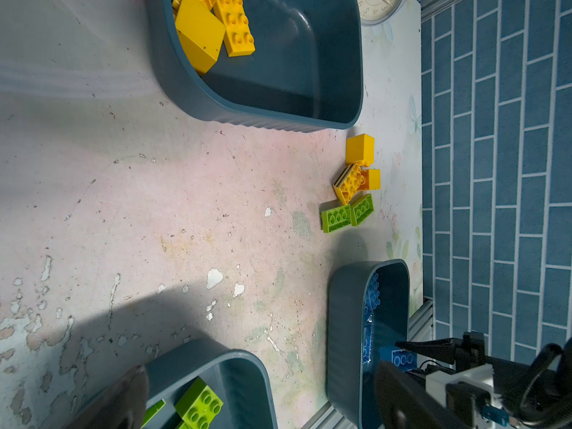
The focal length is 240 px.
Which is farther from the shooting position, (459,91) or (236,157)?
(459,91)

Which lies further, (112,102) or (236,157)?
(236,157)

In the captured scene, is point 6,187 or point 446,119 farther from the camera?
point 446,119

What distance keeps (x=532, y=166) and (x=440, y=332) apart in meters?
0.480

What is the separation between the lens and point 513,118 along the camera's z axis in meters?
0.638

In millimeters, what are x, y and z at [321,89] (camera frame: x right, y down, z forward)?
(46, -159, 352)

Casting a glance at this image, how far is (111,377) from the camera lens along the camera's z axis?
17.8cm

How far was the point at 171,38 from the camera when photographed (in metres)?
0.157

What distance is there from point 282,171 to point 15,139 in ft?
0.811

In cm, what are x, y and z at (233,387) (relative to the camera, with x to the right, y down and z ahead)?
(-5.6, 17.4, 24.3)

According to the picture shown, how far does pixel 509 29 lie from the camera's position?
631mm

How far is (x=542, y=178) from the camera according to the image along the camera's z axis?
61.1 cm

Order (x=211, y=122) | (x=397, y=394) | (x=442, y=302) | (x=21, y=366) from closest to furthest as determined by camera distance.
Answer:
(x=397, y=394) < (x=21, y=366) < (x=211, y=122) < (x=442, y=302)

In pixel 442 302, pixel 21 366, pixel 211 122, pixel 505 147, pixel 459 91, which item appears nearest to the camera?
pixel 21 366

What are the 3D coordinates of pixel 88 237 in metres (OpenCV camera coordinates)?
(-0.153, 0.017, 0.171)

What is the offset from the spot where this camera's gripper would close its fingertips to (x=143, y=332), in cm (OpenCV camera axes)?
(-11.6, 4.0, 10.6)

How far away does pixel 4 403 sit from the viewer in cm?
13.4

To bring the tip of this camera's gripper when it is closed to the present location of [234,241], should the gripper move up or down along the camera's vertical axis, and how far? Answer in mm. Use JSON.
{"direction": "up", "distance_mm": 28}

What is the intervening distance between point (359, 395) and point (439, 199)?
23.86 inches

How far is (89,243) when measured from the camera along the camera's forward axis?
171 mm

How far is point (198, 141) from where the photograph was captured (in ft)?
0.775

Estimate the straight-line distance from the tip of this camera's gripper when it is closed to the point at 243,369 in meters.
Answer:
0.158

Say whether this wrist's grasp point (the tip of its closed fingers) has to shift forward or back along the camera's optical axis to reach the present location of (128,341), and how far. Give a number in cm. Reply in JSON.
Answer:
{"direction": "forward", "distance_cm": 9.8}

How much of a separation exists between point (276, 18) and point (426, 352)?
451 mm

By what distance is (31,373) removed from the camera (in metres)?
0.144

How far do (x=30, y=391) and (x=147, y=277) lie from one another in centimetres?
10.2

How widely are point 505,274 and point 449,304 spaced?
157 mm
